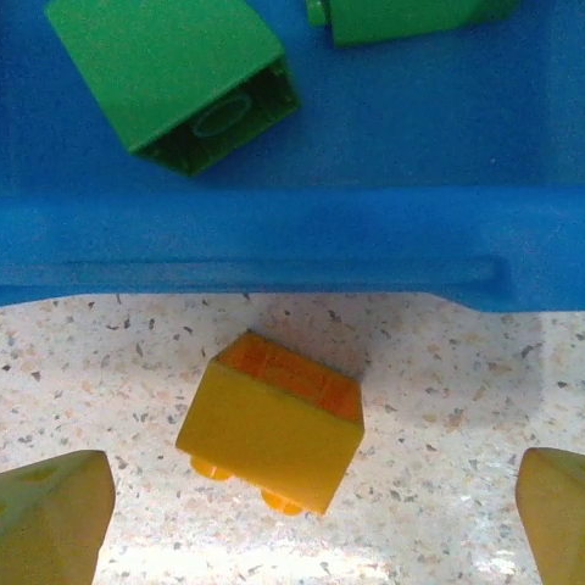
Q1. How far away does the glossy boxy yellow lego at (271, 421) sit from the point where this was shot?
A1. Roughly 3.5 inches.

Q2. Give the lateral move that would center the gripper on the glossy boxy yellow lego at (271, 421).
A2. Left 0.3 inches.

